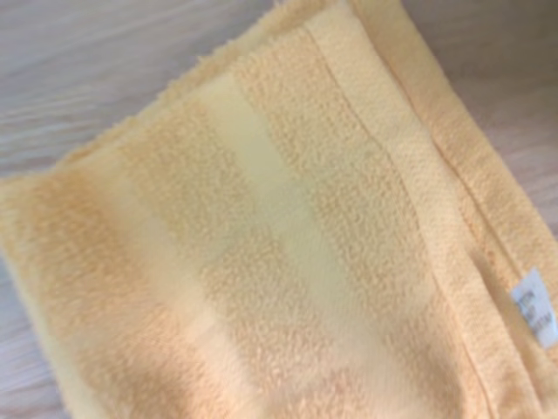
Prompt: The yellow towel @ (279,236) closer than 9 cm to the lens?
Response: no

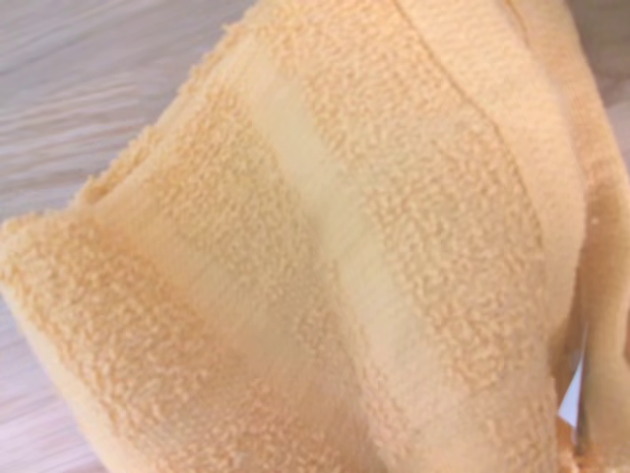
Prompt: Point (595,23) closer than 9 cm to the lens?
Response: no

